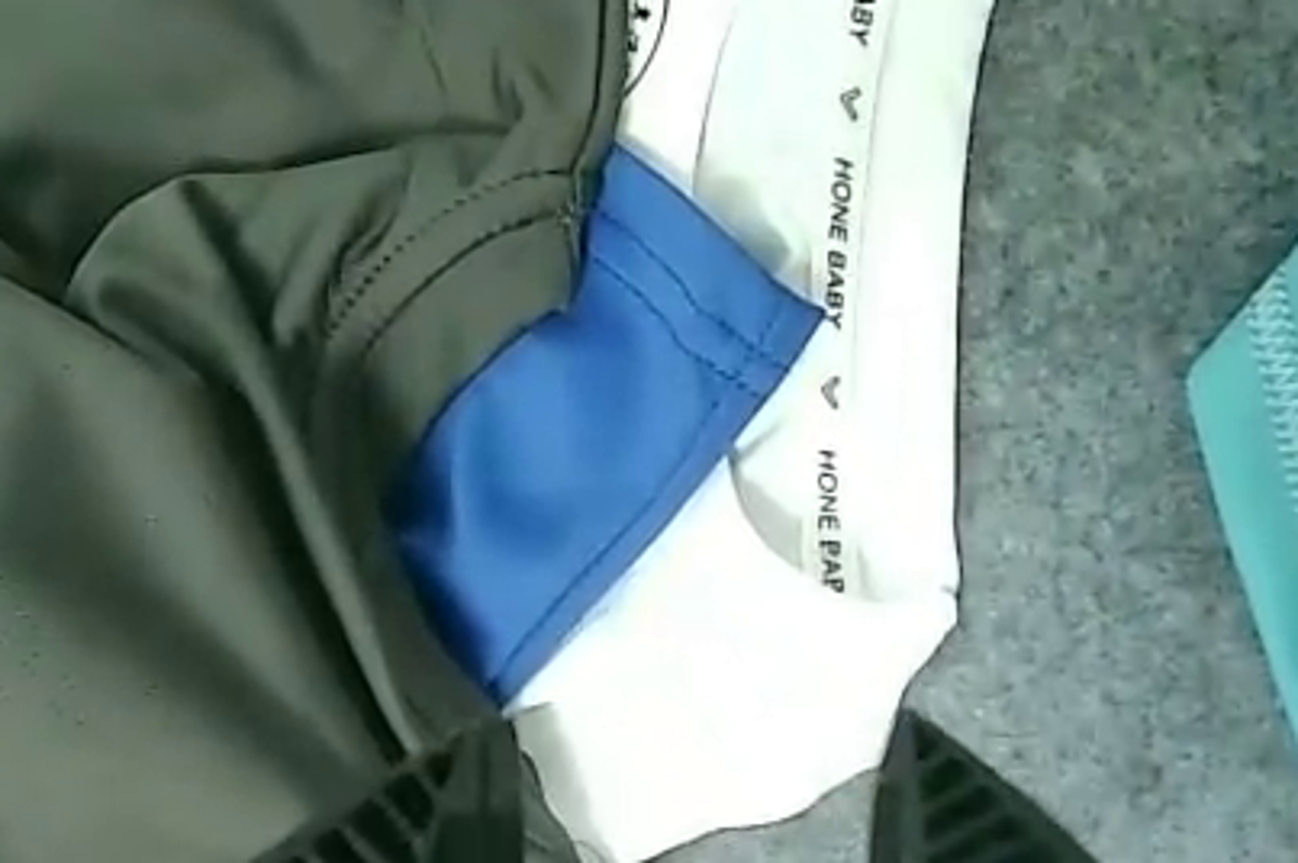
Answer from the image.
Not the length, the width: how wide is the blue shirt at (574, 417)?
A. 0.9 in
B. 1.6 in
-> B. 1.6 in
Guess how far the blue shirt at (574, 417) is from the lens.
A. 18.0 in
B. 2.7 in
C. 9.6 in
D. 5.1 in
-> C. 9.6 in
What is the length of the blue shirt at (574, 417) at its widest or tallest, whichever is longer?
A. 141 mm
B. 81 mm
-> B. 81 mm
